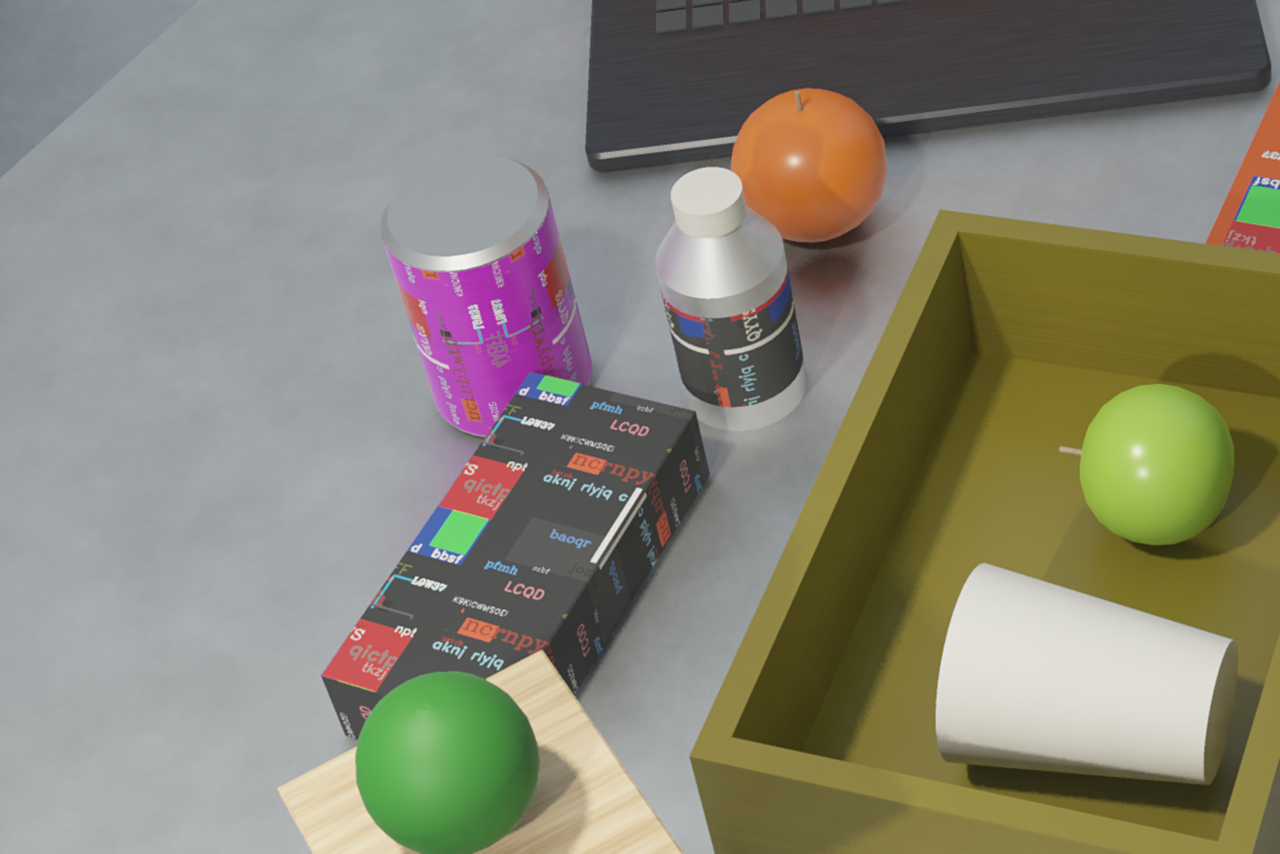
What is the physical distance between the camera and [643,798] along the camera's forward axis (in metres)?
0.832

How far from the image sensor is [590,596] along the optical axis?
1075mm

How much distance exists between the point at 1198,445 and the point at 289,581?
0.393 m

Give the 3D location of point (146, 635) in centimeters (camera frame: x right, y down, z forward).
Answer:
(-21.3, 9.0, 114.7)

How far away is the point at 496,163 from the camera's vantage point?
3.790ft

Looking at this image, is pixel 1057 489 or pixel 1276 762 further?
pixel 1057 489

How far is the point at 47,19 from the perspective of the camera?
299.9 centimetres

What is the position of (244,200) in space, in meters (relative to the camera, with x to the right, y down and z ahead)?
(-0.200, -0.115, 1.346)

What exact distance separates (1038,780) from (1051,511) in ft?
0.451

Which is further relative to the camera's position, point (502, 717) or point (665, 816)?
point (665, 816)

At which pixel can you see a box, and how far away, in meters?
(529,544), 1.089 meters

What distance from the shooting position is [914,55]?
1.315m

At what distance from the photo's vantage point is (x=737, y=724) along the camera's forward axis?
96.3cm

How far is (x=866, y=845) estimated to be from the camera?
0.954m

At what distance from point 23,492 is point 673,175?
0.346 meters

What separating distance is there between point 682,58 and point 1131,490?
1.339 ft

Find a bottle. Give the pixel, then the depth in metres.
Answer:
(729, 306), 1.118 metres

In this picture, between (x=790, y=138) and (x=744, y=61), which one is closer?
(x=790, y=138)

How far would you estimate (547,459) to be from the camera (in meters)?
1.122
